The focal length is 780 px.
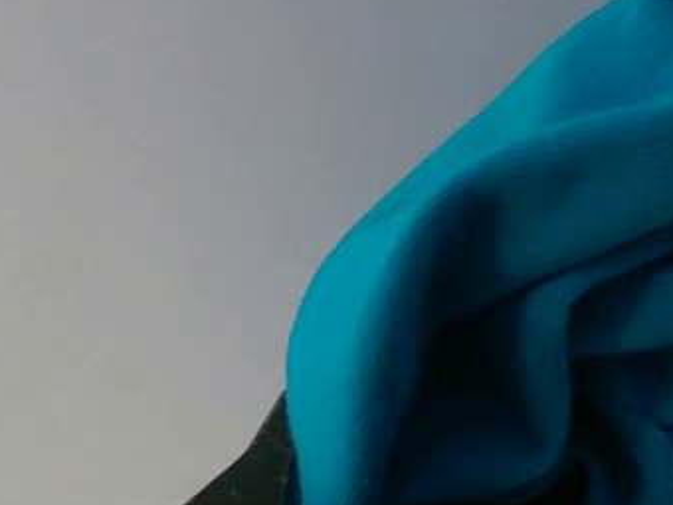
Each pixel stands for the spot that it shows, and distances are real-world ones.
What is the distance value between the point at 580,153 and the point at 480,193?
11mm

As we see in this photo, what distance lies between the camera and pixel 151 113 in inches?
10.18

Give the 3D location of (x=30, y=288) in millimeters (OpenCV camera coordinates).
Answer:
(-116, 14, 297)

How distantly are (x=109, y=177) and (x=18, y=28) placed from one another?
5.4 centimetres

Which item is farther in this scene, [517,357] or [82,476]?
[82,476]

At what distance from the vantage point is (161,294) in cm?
28.8

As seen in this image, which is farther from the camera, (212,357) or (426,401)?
(212,357)

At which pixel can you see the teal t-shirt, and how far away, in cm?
(634, 286), 9.8 cm

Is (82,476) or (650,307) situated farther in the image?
(82,476)

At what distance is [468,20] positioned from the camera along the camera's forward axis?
0.230m

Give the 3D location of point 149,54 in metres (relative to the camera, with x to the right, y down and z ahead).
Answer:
(-0.059, -0.062, 0.251)

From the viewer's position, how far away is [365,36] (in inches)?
9.31

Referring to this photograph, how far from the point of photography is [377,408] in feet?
0.269

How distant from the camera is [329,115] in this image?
248 mm

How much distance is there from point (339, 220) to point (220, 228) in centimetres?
4.2

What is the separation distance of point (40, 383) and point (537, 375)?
0.270m

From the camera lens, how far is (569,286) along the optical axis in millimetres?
92

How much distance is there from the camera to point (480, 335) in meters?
0.098
